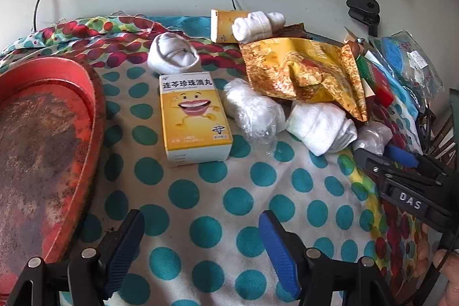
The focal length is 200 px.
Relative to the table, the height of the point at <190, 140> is 28 millimetres.
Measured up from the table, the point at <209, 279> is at 0 millimetres.
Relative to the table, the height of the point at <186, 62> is 28 millimetres.
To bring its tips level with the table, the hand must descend 21 millimetres.
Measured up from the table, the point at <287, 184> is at 0 millimetres.
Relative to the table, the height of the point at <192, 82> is 29 millimetres.
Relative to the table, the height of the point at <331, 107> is 45 millimetres.
